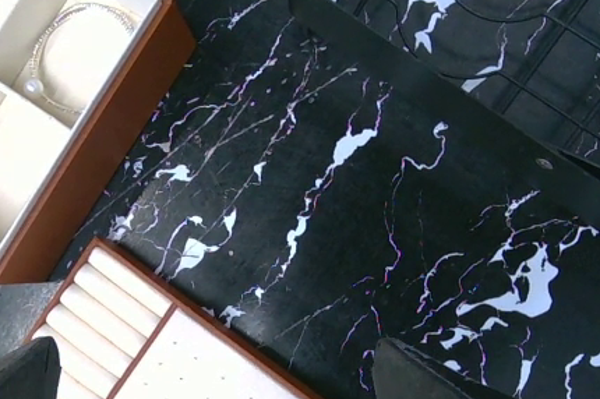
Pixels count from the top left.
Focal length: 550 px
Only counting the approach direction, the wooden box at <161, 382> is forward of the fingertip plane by 7.1 cm.
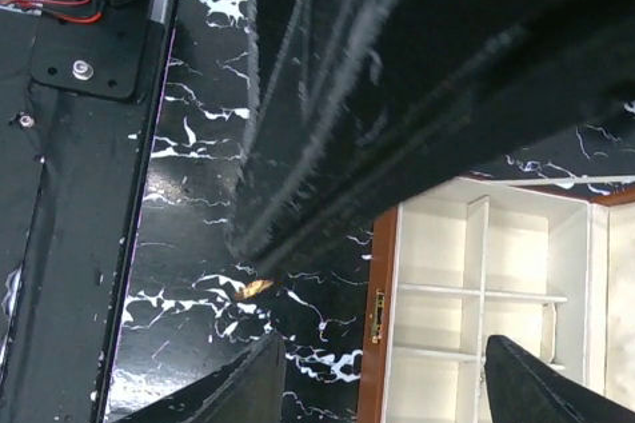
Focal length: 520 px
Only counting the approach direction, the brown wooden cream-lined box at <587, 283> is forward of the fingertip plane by 18.8 cm.
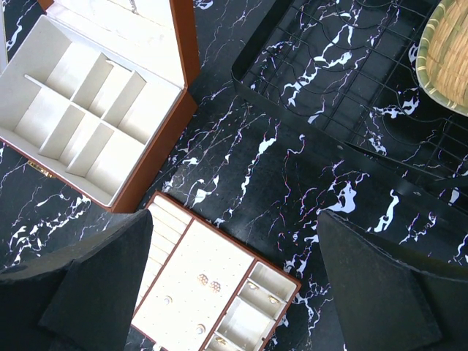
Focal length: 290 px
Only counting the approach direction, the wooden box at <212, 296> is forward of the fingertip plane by 3.2 cm.
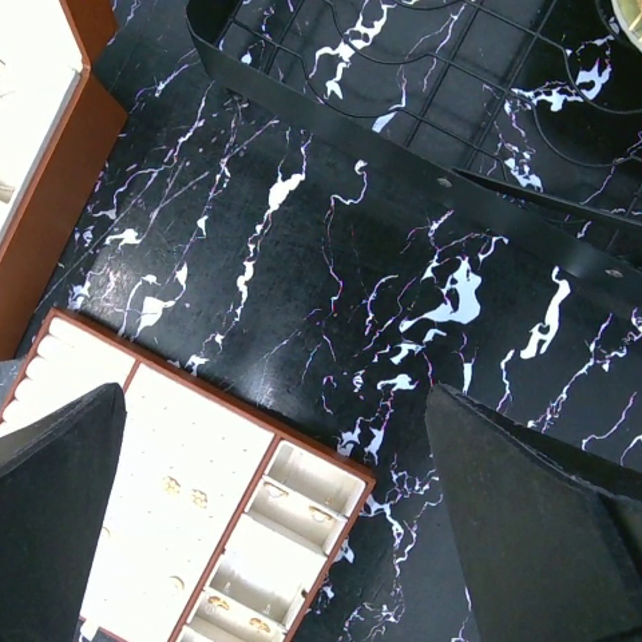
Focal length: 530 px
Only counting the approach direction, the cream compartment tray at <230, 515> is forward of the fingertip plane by 2.9 cm.
